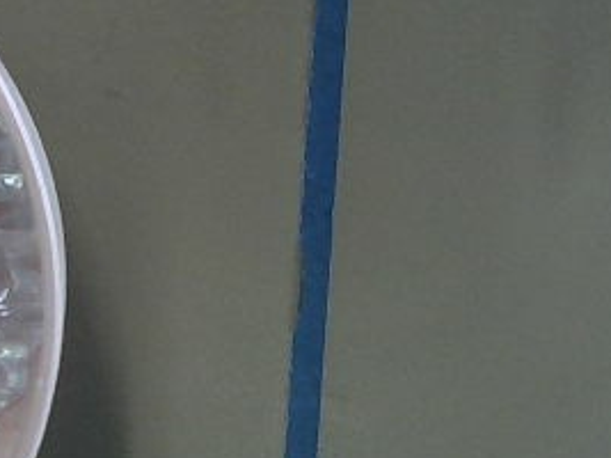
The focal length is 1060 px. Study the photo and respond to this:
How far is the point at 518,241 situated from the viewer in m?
0.32

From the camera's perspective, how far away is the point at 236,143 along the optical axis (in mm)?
313

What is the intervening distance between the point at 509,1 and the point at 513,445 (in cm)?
13.4

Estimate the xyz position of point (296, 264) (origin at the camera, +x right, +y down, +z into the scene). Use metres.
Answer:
(-0.003, 0.011, 0.319)

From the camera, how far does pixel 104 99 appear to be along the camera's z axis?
0.31 metres

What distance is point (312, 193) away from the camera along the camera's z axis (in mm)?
316

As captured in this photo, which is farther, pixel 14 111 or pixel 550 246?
pixel 550 246

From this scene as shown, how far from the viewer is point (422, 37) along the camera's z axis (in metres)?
0.31

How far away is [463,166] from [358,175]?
0.03m

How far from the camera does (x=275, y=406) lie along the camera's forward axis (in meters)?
0.33

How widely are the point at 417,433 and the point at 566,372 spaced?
0.05 meters

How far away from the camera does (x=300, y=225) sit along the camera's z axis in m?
0.32

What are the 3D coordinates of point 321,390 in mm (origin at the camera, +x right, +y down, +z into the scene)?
(5, 49, 325)

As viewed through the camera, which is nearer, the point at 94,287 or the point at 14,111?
the point at 14,111

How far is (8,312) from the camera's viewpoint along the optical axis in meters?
0.27

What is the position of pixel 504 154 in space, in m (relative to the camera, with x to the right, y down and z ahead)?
(0.059, -0.022, 0.313)

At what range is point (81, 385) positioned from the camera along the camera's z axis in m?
0.33

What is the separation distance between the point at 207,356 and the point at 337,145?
75mm

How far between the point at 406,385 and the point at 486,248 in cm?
4.9

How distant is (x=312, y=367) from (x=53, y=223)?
0.409ft
